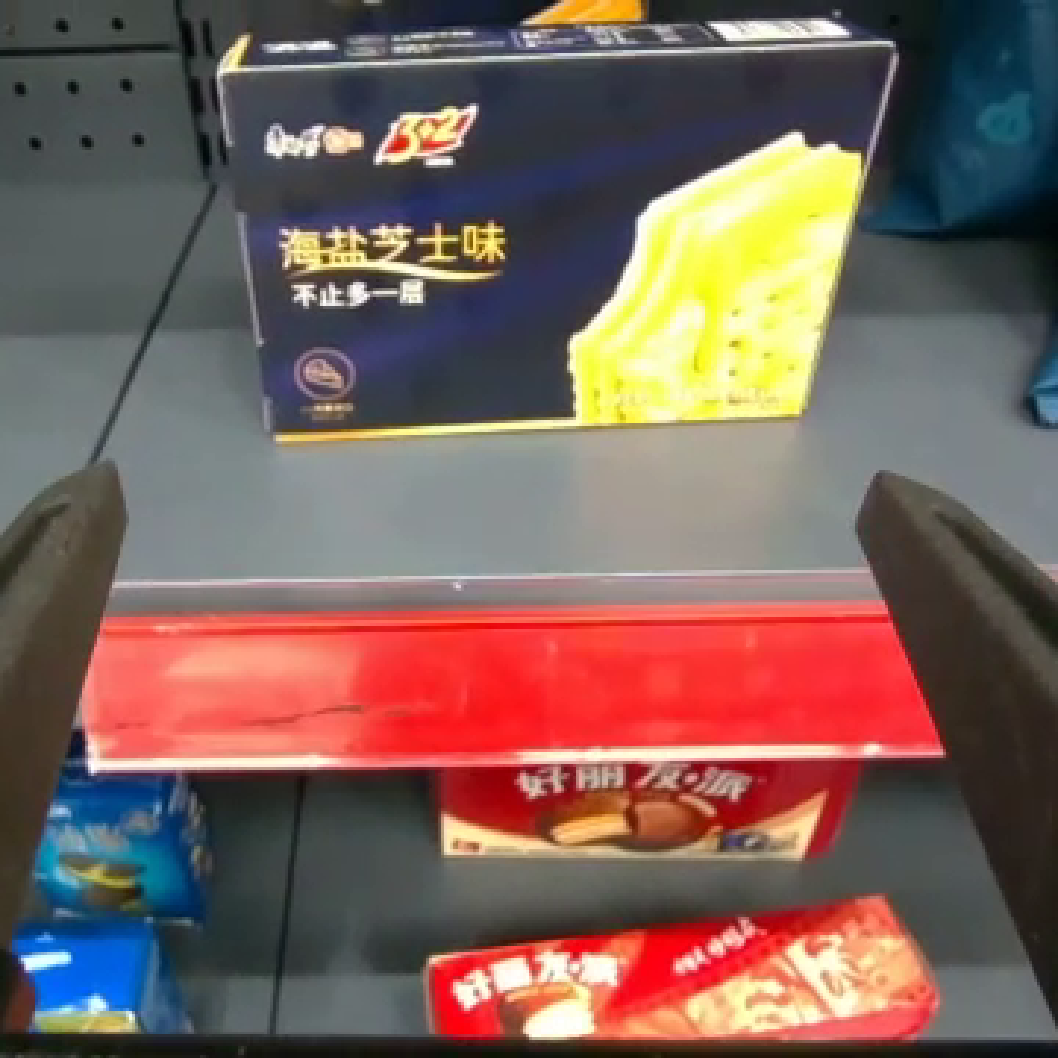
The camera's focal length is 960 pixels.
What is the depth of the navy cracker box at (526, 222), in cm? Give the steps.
Physical span ≈ 17.1 cm
Opposite edges: (243, 235), (859, 207)
Span in the image = √((859 − 243)² + (235 − 207)²) = 617 px
Distance from the camera = focal length × physical span / span in the image = 960 × 17.1 / 617 = 26.6 cm
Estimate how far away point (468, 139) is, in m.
0.26
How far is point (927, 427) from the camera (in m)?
0.29
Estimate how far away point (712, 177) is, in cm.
26.4
